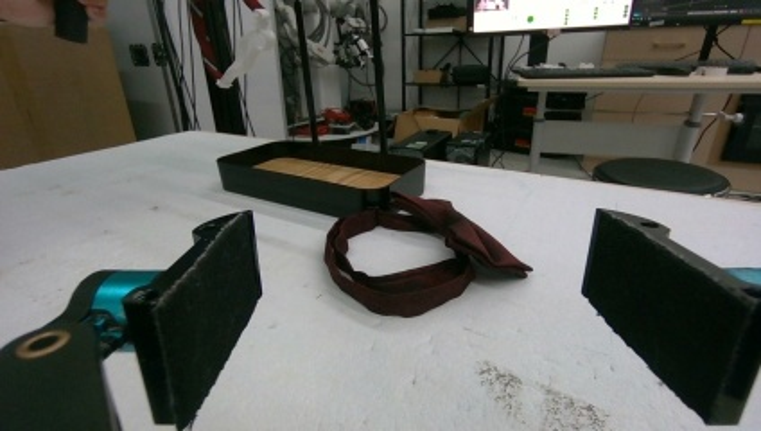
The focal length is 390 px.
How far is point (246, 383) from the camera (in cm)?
16.9
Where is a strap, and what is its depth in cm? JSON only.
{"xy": [402, 293], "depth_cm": 20.4}
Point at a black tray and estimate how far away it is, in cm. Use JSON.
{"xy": [314, 194], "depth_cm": 33.0}
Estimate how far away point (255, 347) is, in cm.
18.9
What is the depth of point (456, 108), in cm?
319.9
